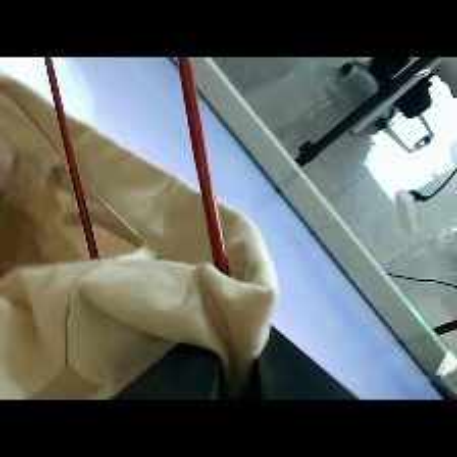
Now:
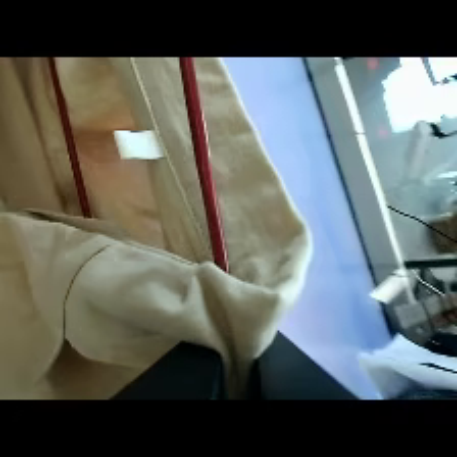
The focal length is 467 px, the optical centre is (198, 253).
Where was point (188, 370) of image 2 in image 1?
on the gripper
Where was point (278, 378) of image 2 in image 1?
on the gripper
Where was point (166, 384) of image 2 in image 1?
on the gripper
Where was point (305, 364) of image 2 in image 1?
on the gripper
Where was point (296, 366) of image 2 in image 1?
on the gripper
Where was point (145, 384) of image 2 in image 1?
on the gripper
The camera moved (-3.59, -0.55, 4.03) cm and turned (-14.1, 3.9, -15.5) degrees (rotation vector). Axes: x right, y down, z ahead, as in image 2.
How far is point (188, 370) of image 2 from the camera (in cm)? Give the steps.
Match in image 1: it moves with the camera, so can't triangulate
Depth ≈ 11.7 cm
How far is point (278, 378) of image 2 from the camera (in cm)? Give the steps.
Match in image 1: it moves with the camera, so can't triangulate
Depth ≈ 11.3 cm
